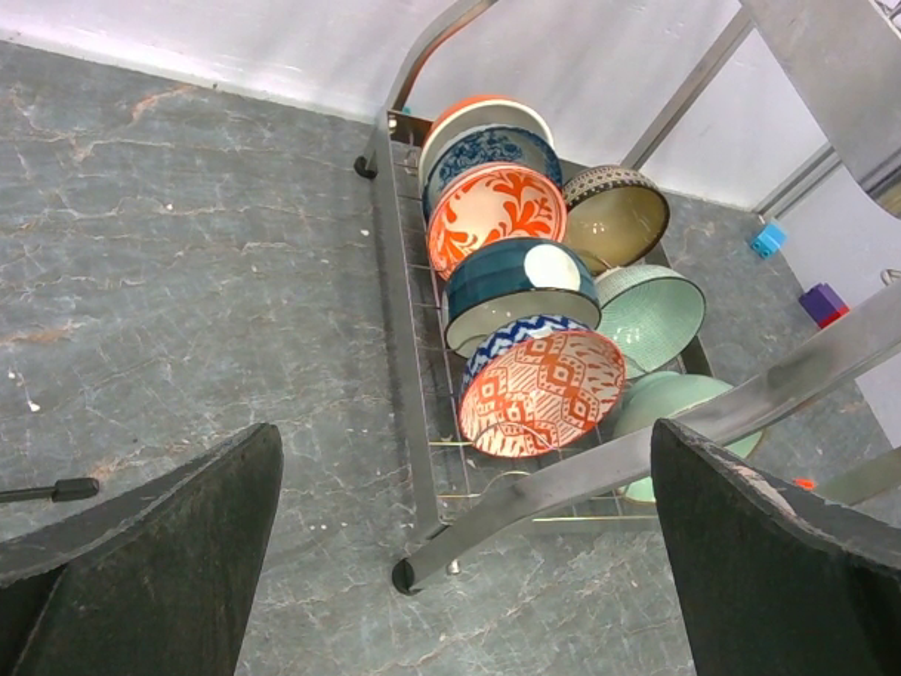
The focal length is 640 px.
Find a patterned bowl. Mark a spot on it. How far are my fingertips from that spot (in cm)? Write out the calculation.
Where the fingertips would meet: pixel (463, 437), depth: about 14.9 cm
Patterned bowl: pixel (502, 203), depth: about 50.5 cm
Forward = object depth - fingertip depth = 50.5 - 14.9 = 35.6 cm
Right of the fingertips: about 2.6 cm
Down from the fingertips: about -14.0 cm
Total distance = sqrt(forward^2 + right^2 + down^2) = sqrt(35.6^2 + 2.6^2 + (-14.0)^2) = 38.3 cm
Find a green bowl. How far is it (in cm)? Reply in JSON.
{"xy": [667, 392], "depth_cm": 44.2}
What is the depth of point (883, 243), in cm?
82.4
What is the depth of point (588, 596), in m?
0.471
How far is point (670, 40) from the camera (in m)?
0.684
